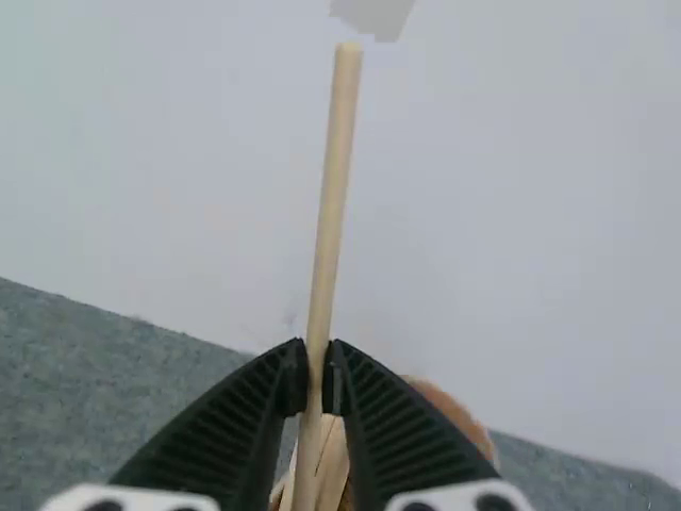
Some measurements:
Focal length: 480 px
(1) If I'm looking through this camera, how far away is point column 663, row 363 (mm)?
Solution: 484 mm
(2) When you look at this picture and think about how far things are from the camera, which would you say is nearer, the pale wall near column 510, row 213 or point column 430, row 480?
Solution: point column 430, row 480
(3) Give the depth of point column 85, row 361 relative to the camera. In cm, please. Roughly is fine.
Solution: 42 cm
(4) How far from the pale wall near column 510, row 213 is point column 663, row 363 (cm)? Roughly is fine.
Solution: 24 cm
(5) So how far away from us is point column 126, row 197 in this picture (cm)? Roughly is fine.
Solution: 43 cm
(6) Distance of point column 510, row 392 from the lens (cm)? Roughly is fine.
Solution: 51 cm
